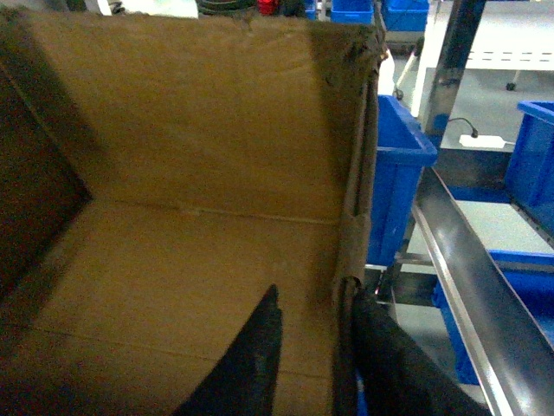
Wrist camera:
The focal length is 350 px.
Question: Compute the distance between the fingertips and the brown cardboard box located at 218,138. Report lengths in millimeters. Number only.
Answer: 224

